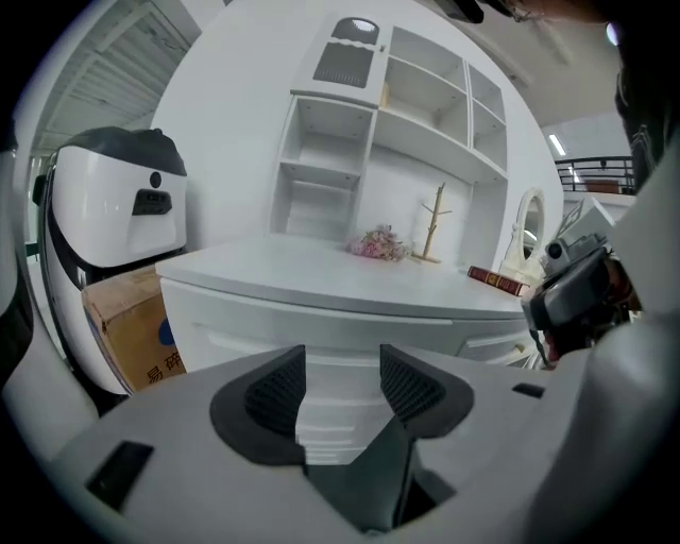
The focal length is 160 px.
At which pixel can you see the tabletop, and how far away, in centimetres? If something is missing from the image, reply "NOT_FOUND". <308, 274>, 21.3 cm
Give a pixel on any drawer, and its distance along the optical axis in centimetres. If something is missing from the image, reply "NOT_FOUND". <244, 324>, 15.8 cm
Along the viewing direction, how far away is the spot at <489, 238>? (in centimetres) 63.7
